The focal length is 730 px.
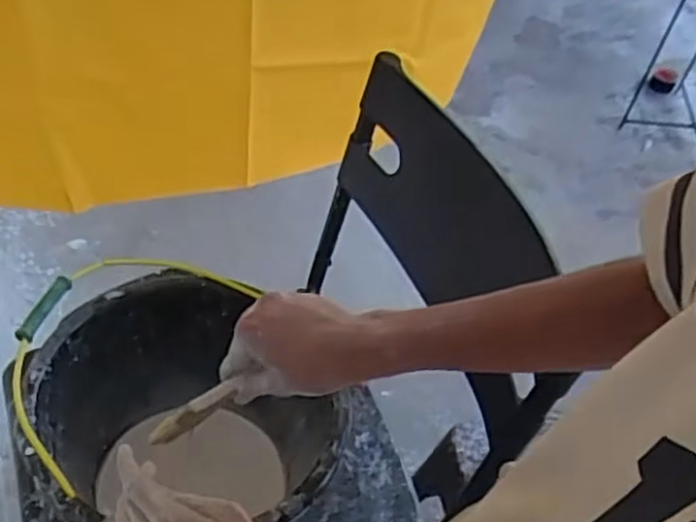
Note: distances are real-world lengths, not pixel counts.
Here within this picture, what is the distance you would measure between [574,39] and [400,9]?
4.112 ft

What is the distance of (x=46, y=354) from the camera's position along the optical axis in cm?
63.4

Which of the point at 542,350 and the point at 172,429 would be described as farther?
the point at 172,429

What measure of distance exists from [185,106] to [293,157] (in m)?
0.250

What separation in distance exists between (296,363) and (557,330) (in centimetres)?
17.7

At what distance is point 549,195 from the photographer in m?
2.093

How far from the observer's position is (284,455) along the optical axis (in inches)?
30.03

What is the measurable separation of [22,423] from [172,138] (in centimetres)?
87.5

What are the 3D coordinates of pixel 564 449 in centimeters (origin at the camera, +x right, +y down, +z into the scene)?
(11.5, 10.2, 39.6)

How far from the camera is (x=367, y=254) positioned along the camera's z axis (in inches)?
68.43

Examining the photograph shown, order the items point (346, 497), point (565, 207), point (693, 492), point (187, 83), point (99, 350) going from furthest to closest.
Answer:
point (565, 207), point (187, 83), point (346, 497), point (99, 350), point (693, 492)

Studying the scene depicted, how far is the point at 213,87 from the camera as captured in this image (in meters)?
1.331

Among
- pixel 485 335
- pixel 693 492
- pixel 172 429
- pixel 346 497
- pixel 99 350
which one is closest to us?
pixel 693 492

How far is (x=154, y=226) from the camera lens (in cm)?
187.0

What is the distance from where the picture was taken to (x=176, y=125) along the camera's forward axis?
1.362 meters

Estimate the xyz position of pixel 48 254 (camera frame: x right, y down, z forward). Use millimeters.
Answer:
(-739, -15, 1765)

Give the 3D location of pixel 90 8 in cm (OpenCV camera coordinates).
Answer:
(-40.2, -38.8, 116.5)

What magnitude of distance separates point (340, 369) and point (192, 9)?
888 mm

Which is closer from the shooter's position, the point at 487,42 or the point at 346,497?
the point at 346,497

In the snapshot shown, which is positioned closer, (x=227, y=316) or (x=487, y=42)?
(x=227, y=316)

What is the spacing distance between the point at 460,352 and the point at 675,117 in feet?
6.633

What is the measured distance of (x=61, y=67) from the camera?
1224mm

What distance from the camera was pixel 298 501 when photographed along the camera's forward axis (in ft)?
1.882
